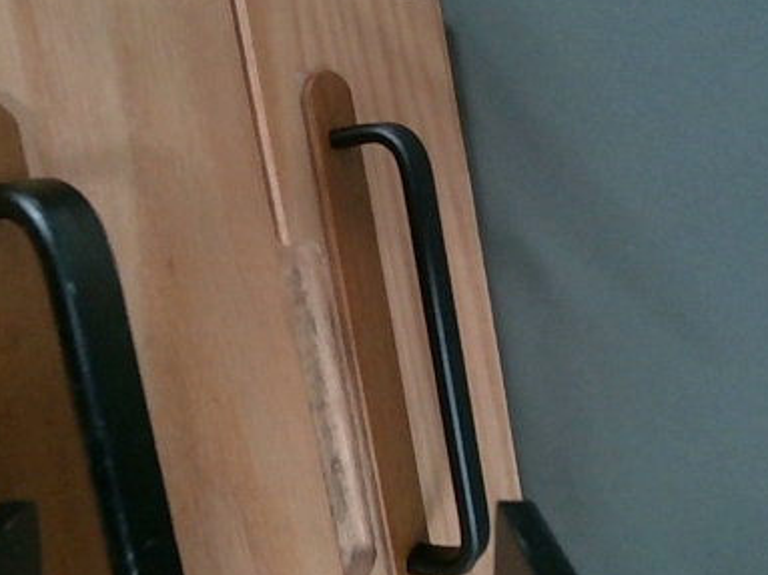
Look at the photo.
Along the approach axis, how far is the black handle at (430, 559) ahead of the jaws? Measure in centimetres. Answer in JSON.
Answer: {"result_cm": 12.1}
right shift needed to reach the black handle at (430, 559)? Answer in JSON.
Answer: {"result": true}
